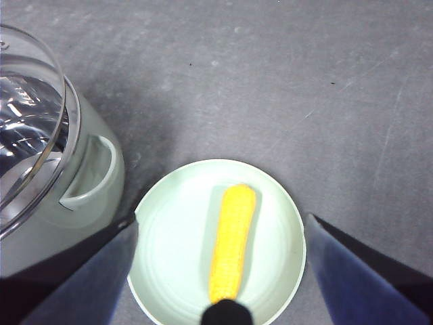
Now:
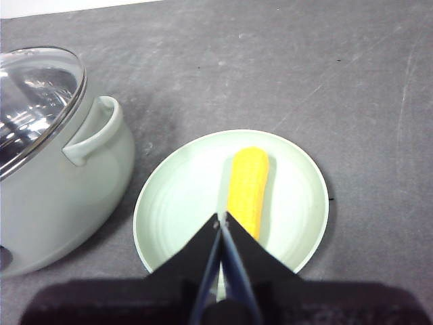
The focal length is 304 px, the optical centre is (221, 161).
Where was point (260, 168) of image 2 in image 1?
[248, 212]
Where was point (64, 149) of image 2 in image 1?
[62, 201]
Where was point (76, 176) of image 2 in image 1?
[71, 220]
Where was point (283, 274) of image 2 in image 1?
on the gripper
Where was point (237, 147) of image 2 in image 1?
[226, 176]
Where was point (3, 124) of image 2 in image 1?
out of view
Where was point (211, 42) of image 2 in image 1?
[204, 32]
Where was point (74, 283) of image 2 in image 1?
on the gripper
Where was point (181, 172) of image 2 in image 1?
[170, 196]
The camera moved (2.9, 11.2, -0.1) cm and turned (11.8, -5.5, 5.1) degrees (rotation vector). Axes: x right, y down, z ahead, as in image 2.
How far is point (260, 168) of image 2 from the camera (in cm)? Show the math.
In image 1: (248, 212)
Lens distortion: small
Corrected for the turn = (248, 212) rotated by (-11.8, 5.5, -5.1) degrees = (288, 277)
Disparity in y = 277 - 168 = 109 px
Pixels from centre = 277 - 161 = 116 px
Depth = (focal length * move down - pixels from centre * move ahead) / disparity = (304 * 11.2 - 116 * (-0.1)) / 109 = (3404.8 - (-11.6)) / 109 = 3416.4 / 109 = 31.3 cm
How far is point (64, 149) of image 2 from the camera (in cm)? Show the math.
In image 1: (62, 201)
Lens distortion: small
Corrected for the turn = (62, 201) rotated by (-11.8, 5.5, -5.1) degrees = (97, 277)
Disparity in y = 277 - 149 = 128 px
Pixels from centre = 277 - 161 = 116 px
Depth = (focal length * move down - pixels from centre * move ahead) / disparity = (304 * 11.2 - 116 * (-0.1)) / 128 = (3404.8 - (-11.6)) / 128 = 3416.4 / 128 = 26.7 cm
